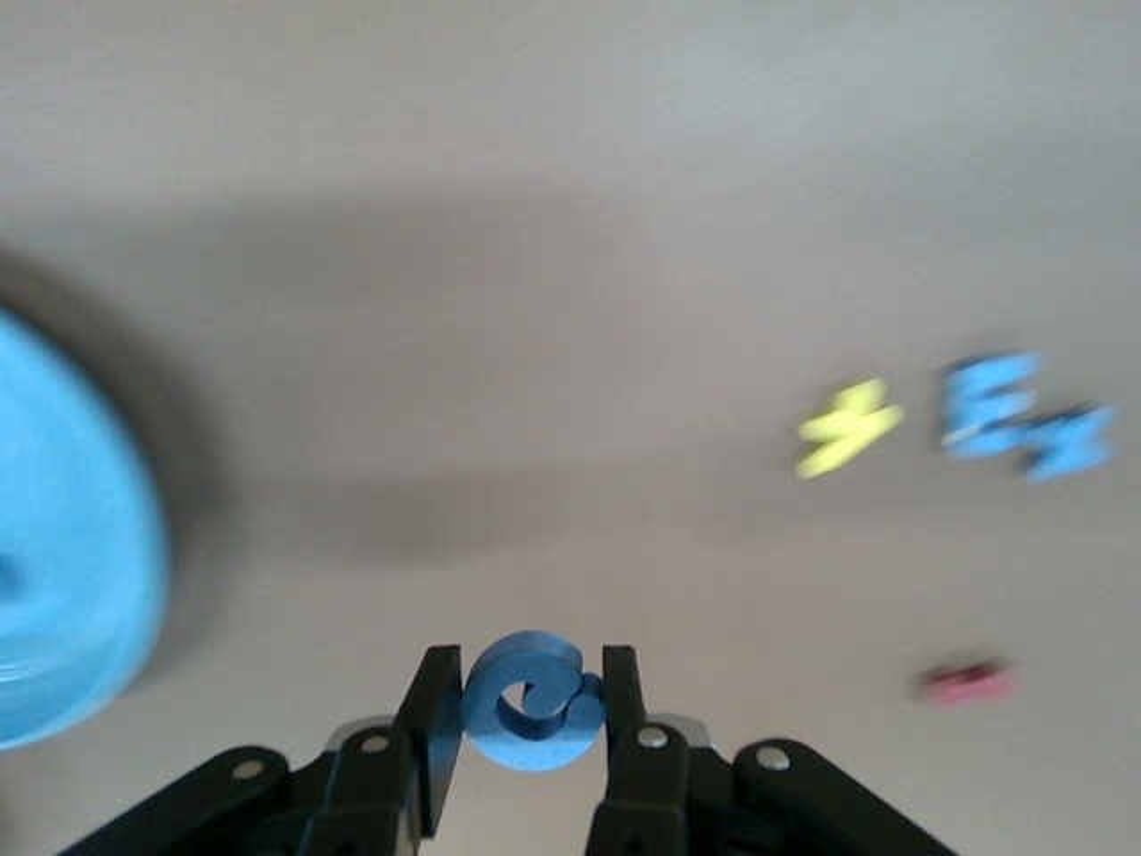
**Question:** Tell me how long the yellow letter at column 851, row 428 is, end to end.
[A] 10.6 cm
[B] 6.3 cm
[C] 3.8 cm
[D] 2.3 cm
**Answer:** C

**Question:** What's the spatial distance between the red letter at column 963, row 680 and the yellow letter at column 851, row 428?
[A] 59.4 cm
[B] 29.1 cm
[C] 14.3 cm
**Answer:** C

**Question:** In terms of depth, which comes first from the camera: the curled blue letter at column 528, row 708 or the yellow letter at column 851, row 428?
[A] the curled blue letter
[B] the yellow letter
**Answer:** A

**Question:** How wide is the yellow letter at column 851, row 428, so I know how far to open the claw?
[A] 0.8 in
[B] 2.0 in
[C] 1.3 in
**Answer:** A

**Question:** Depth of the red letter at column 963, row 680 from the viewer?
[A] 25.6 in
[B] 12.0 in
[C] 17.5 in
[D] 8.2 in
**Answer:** B

